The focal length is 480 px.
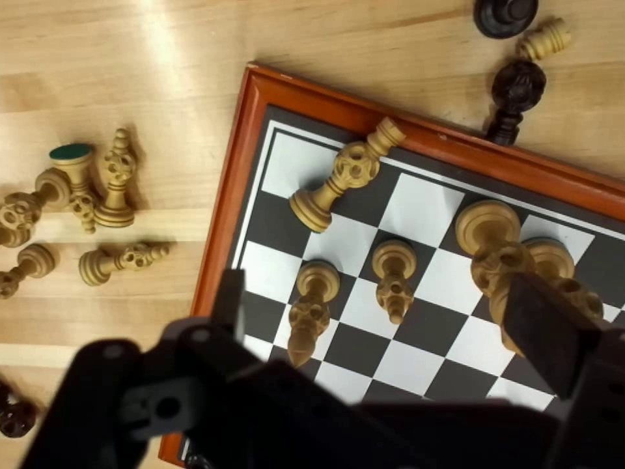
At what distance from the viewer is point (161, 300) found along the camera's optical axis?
39.1 cm

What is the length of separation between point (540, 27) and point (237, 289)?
0.232 meters

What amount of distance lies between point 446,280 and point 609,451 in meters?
0.249

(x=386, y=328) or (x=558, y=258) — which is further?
(x=386, y=328)

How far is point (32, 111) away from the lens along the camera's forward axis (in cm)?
33.4

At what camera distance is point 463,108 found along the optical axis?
29.1cm

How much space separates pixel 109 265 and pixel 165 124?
0.120 meters

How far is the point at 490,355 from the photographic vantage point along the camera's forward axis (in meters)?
0.339

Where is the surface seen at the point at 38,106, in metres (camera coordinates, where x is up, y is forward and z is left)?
(0.091, 0.331, 0.195)

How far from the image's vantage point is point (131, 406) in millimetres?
99

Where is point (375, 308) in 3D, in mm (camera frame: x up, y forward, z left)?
(-52, 338, -44)

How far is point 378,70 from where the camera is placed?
288mm

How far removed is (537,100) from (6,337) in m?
0.478

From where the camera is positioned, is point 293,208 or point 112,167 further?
point 112,167

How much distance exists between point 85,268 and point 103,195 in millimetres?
58

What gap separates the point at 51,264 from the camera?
387mm

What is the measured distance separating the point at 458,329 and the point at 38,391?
1.337 ft

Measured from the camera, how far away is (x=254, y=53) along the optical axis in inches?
11.60

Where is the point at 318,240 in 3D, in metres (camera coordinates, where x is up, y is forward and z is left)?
(-0.004, 0.323, -0.004)

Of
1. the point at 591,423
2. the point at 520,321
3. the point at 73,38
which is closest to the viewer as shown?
the point at 591,423

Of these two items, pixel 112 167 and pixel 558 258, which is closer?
pixel 558 258

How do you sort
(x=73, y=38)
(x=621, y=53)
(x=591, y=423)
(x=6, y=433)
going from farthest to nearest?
1. (x=6, y=433)
2. (x=73, y=38)
3. (x=621, y=53)
4. (x=591, y=423)

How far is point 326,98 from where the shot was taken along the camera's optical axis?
0.937 feet
